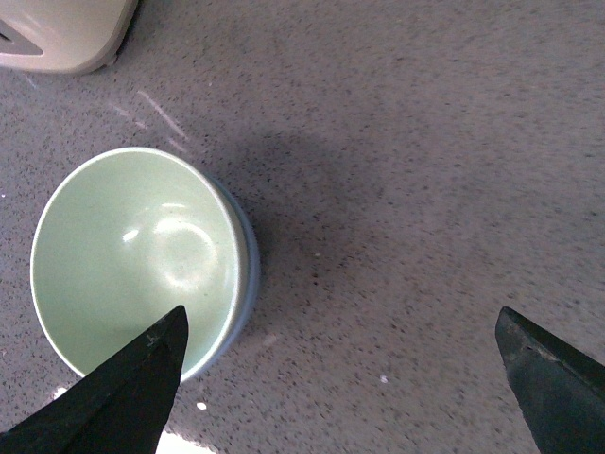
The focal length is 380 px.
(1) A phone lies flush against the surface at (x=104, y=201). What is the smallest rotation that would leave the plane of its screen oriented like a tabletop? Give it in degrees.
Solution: Approx. 81 deg.
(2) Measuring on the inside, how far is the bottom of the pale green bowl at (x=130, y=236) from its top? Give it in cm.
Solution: Approx. 7.6 cm.
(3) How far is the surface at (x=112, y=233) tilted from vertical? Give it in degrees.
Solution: Approx. 10 deg.
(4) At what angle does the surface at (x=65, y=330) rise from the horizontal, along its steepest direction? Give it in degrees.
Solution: Approx. 77 deg.
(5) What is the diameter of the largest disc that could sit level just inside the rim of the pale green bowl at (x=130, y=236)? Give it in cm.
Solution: Approx. 11.8 cm.
